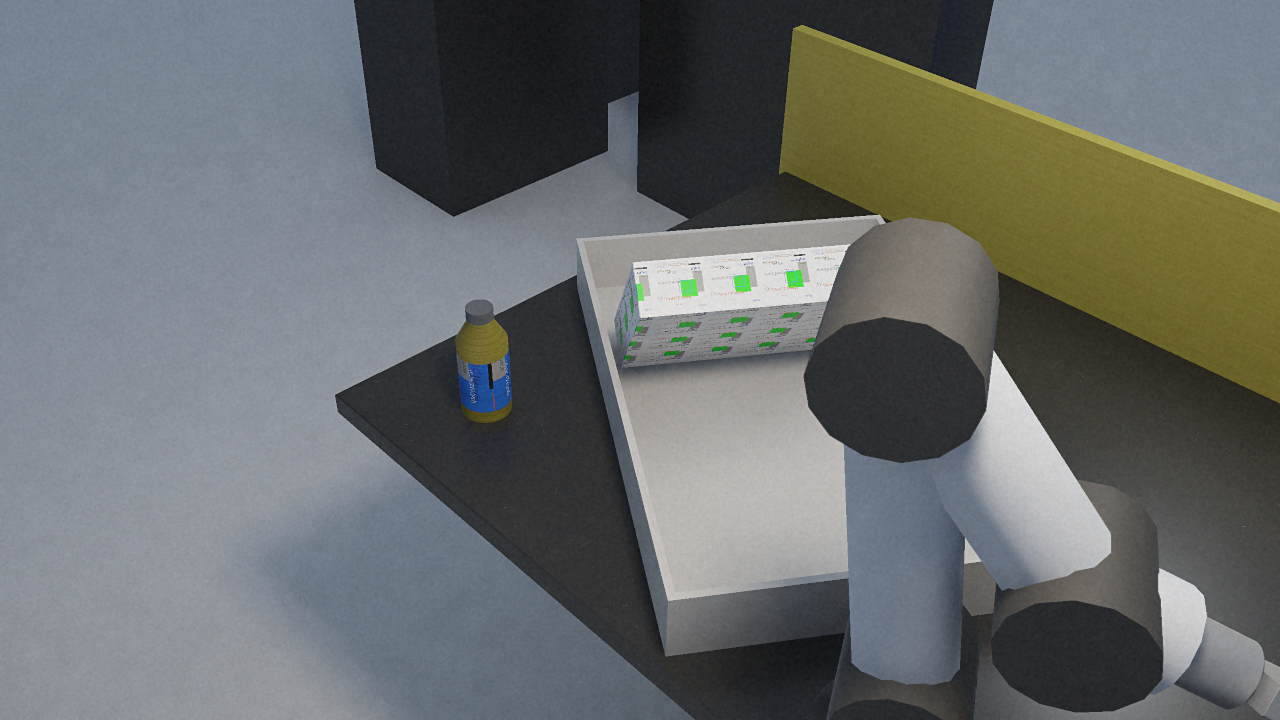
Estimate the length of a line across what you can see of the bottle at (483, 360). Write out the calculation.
Actual size ≈ 5.5 cm
Edges: (457, 363), (508, 358)
Apparent size = √((508 - 457)² + (363 - 358)²) = 51 px
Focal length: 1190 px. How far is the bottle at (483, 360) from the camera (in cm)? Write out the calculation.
Distance from the camera = focal length × actual size / apparent size = 1190 × 5.5 / 51 = 128.3 cm
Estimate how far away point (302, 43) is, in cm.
390.8
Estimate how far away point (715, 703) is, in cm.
103.2
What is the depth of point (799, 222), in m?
1.534
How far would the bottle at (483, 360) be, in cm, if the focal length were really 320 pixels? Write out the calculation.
Distance from the camera = focal length × actual size / apparent size = 320 × 5.5 / 51 = 34.5 cm
